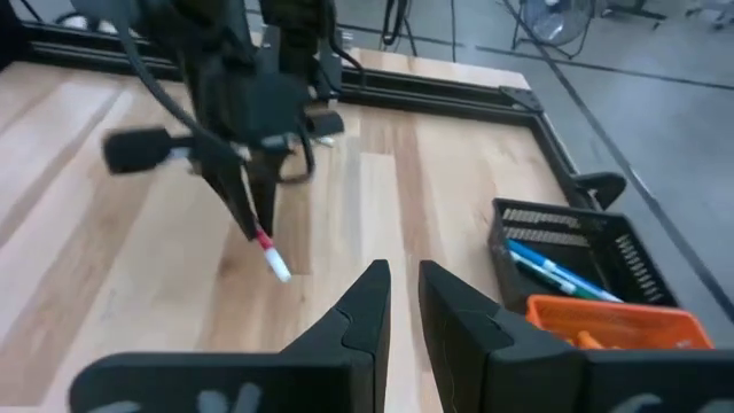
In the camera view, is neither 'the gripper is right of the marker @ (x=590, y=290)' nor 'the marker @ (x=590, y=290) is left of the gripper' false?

no

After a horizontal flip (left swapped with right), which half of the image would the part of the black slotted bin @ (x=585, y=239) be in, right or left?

left

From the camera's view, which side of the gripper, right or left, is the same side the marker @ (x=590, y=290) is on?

right

